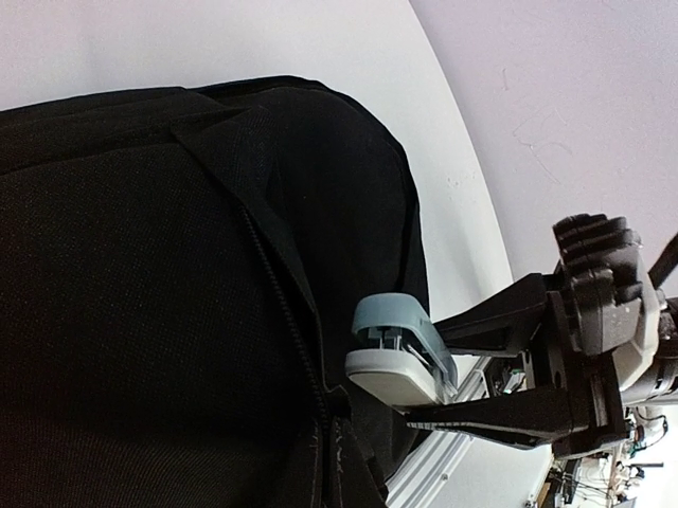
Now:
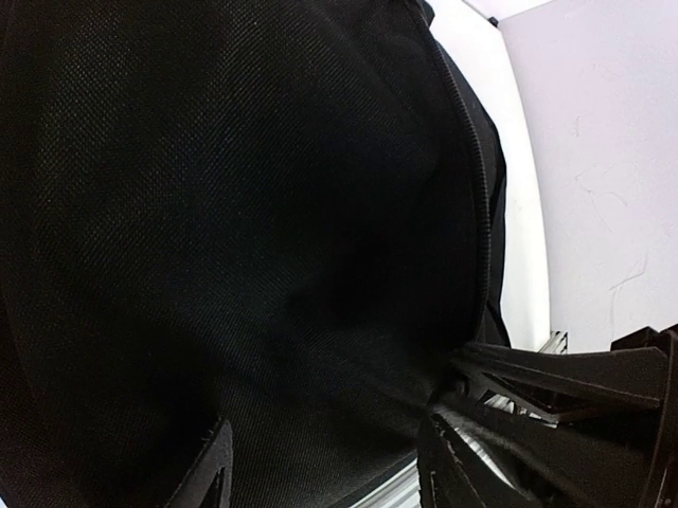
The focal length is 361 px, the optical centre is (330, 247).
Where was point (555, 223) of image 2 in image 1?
[500, 183]
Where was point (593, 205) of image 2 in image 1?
[536, 158]
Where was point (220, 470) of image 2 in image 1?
on the gripper
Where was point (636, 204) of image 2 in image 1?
[581, 150]
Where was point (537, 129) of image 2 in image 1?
[463, 89]
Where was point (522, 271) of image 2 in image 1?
[470, 248]
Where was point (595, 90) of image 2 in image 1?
[518, 37]
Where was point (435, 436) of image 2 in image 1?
on the gripper
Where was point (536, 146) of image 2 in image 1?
[465, 107]
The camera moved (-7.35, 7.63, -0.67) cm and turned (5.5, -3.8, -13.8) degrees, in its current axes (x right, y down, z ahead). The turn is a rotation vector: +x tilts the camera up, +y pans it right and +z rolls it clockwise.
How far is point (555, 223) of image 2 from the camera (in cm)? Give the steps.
Match in image 1: (500, 183)
Lens distortion: too large to triangulate
Depth by eye ≈ 67.9 cm
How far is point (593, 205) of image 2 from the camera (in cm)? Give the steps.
Match in image 1: (536, 158)
Lens distortion: too large to triangulate
Depth by eye ≈ 60.9 cm
